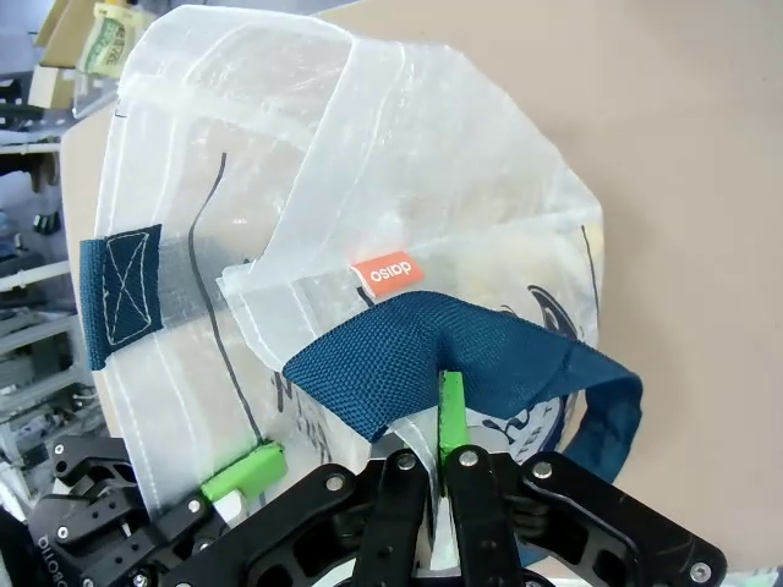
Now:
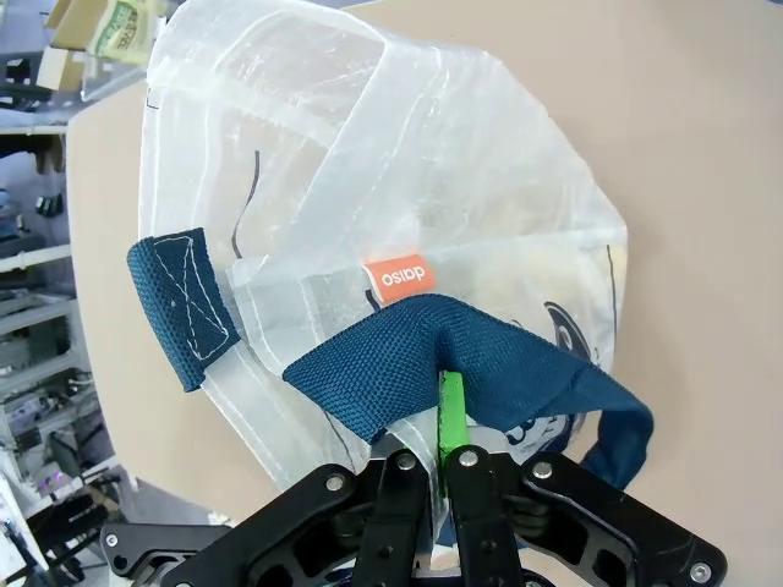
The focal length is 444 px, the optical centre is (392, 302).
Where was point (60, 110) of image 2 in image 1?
[53, 128]
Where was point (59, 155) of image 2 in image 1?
[52, 172]
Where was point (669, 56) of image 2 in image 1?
[637, 38]
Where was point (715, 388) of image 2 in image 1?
[704, 361]
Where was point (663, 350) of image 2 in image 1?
[649, 326]
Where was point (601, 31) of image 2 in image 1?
[568, 18]
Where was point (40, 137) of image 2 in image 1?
[34, 155]
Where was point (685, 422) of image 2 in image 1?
[677, 397]
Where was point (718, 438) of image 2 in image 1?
[711, 412]
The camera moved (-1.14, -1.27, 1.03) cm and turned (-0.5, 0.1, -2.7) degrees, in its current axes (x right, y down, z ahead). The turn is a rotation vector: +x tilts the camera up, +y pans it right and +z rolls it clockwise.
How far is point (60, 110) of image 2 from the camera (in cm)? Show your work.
Same point in image 1: (53, 128)
Lens distortion: too large to triangulate
Depth: about 174.1 cm
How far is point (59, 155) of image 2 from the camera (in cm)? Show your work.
Same point in image 1: (52, 172)
Lens distortion: too large to triangulate
Depth: about 175.5 cm
